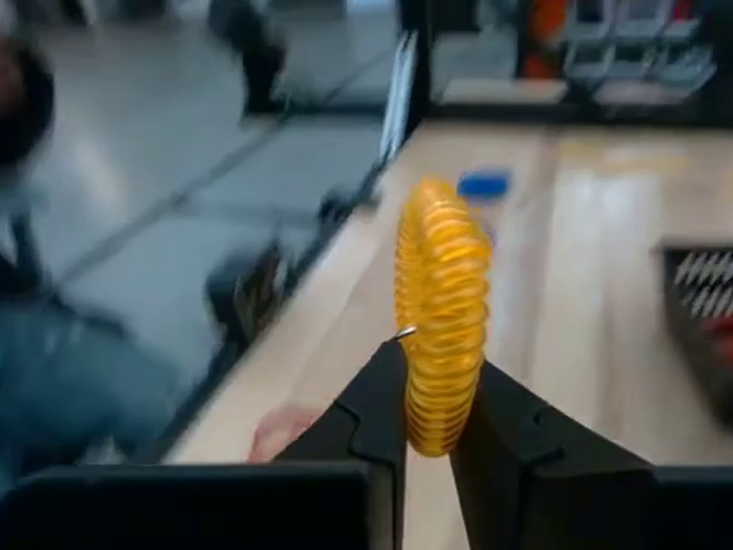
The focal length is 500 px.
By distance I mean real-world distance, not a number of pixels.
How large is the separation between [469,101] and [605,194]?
0.275 m

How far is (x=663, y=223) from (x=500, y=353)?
0.220 meters

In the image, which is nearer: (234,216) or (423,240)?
(423,240)

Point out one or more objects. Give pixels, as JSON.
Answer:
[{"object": "yellow coiled spring band", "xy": [440, 312]}]

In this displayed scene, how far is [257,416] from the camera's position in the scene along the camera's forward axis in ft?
0.962

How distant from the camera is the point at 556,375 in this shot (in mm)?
296

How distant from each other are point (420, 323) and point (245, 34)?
717 millimetres

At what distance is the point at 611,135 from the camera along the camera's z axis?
1.913 ft

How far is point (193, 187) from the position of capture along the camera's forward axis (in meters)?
2.446

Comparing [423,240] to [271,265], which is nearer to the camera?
[423,240]

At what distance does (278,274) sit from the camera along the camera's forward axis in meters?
0.374

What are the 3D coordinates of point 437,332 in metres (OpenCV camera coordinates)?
(0.011, 0.009, 0.074)

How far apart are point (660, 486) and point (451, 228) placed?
0.046 meters

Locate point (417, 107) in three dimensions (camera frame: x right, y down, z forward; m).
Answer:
(0.069, -0.223, 0.659)

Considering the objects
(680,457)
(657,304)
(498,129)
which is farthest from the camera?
(498,129)

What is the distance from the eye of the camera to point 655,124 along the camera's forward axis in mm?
578

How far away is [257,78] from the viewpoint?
2.371 ft

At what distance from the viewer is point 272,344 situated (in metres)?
0.343
